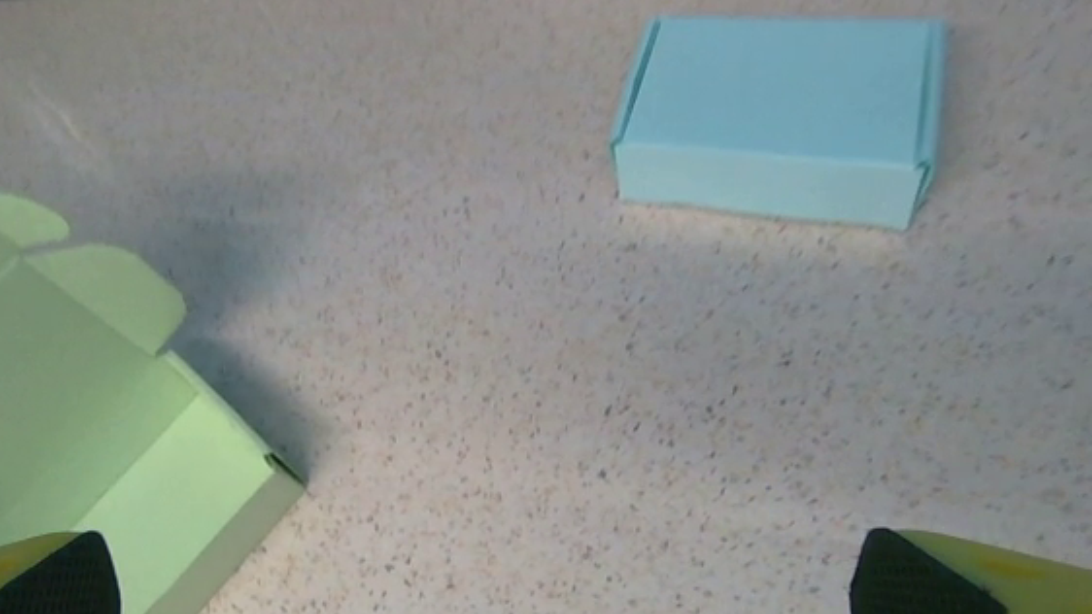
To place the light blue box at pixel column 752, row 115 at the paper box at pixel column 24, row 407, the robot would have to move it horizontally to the left in the image.
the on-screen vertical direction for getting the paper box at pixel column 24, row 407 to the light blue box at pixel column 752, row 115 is up
